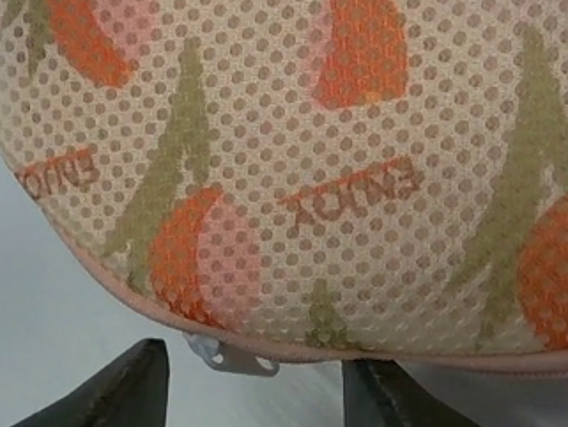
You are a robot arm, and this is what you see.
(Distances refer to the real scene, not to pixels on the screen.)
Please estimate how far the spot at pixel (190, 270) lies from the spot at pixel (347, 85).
39 mm.
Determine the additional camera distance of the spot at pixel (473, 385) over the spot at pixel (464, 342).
46 mm.
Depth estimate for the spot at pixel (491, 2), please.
105 mm.
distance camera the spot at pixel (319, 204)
111 mm.
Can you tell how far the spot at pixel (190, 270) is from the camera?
115 mm.
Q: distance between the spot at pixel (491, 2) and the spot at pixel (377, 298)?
47 mm.
